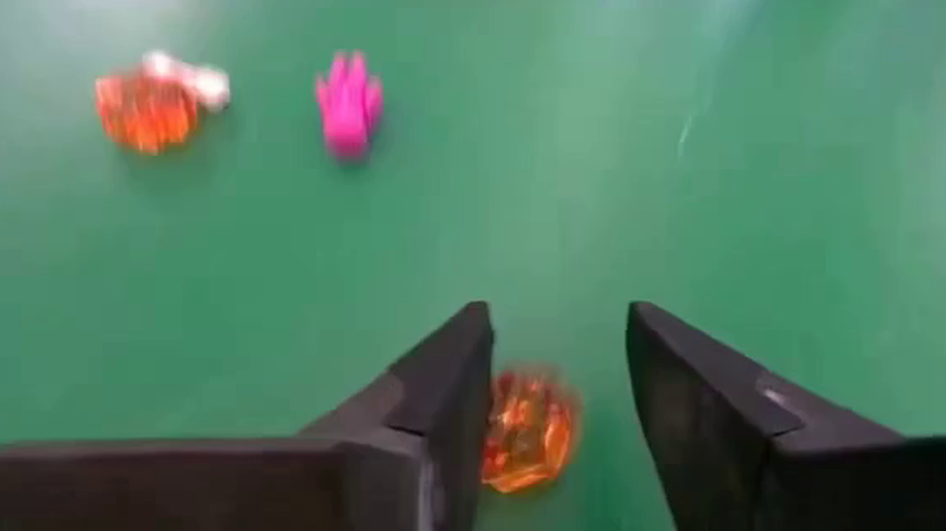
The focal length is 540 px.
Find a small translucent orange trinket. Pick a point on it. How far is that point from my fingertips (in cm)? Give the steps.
Where the fingertips would meet: pixel (559, 330), depth ~ 11.0 cm
Small translucent orange trinket: pixel (526, 427), depth ~ 10.6 cm
Ahead = object depth - fingertip depth = 10.6 - 11.0 = -0.4 cm
Right of the fingertips ~ -0.7 cm
Down from the fingertips ~ 1.9 cm
Total distance = sqrt(ahead**2 + right**2 + down**2) = sqrt((-0.4)**2 + (-0.7)**2 + 1.9**2) = 2.1 cm
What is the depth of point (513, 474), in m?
0.10
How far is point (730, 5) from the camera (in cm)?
23.4
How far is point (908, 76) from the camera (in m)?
0.22
